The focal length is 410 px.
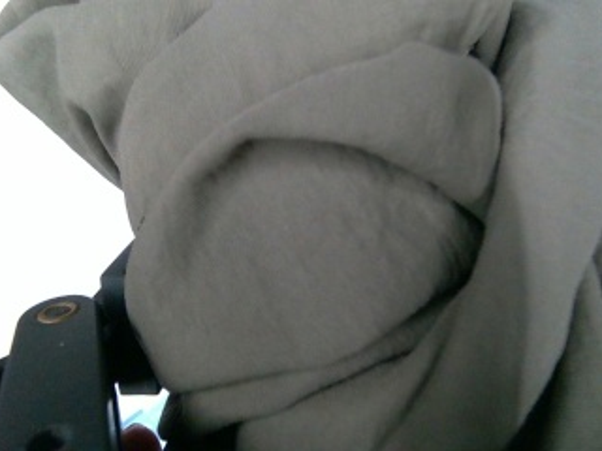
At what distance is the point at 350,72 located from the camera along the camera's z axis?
62 mm

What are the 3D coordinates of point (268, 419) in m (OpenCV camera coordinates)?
(-0.005, 0.032, 0.068)

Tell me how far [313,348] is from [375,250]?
18mm

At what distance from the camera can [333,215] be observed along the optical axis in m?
0.07

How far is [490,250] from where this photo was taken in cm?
6.0

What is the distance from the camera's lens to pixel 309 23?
2.68 inches

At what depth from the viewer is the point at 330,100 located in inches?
2.46

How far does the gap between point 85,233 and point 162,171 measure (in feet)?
0.94

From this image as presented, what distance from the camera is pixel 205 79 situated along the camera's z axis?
7.5 cm

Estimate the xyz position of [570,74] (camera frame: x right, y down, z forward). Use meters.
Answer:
(0.041, -0.023, 0.061)

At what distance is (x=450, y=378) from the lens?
5.9 cm

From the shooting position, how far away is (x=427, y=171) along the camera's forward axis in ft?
0.20

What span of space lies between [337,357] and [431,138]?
0.04 meters

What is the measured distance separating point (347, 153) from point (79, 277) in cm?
32.8

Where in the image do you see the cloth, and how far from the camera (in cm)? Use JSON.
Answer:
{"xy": [328, 215], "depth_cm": 6.5}
